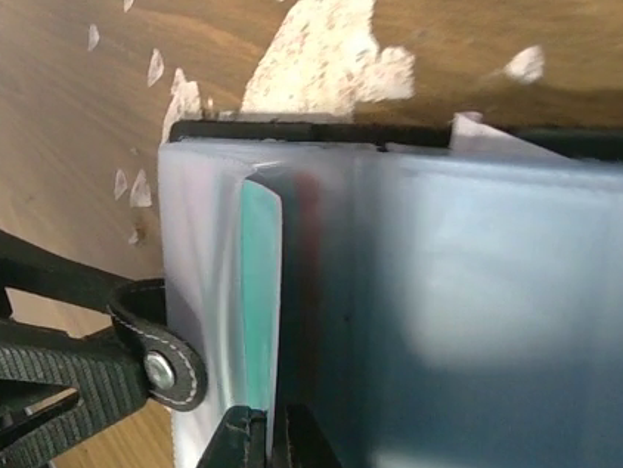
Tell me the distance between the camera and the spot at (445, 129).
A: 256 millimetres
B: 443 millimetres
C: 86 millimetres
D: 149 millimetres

C

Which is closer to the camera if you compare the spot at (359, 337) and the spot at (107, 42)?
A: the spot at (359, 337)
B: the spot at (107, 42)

A

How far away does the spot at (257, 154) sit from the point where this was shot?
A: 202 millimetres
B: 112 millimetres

B

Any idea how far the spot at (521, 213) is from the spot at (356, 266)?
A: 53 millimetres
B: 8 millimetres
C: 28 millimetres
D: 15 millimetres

C

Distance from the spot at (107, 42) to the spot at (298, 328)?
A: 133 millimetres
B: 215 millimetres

A

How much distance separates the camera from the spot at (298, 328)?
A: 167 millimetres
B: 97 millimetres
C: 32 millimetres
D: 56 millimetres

B

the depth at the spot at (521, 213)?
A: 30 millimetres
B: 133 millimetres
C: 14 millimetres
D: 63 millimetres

D

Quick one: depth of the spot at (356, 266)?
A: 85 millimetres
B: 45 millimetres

A

